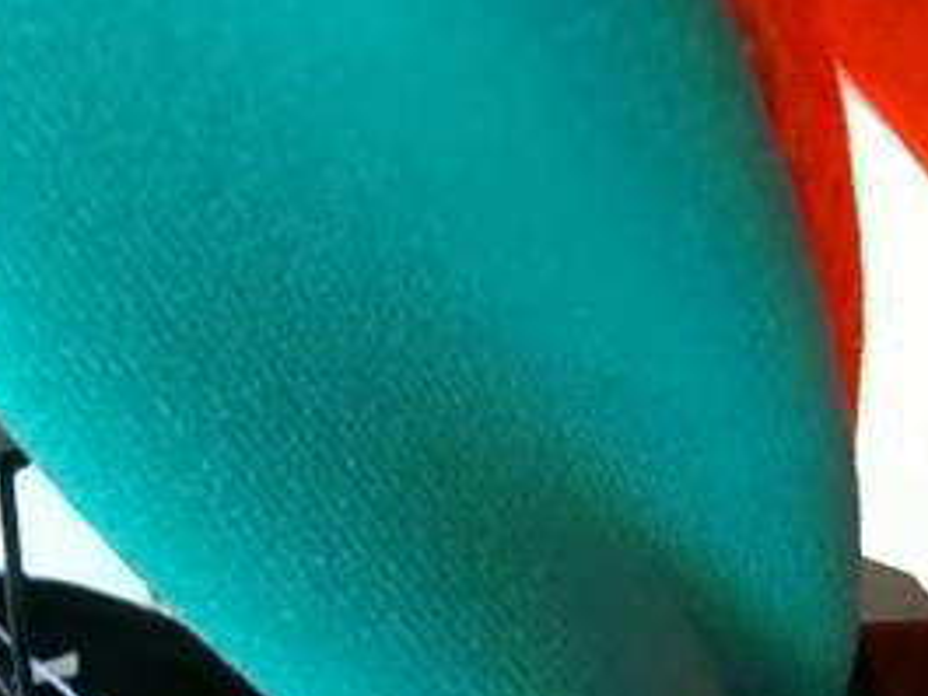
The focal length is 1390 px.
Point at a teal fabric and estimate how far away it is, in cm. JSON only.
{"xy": [229, 1], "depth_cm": 5.0}
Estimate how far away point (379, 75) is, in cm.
5.1
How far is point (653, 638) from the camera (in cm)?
6.0
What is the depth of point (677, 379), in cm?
5.6
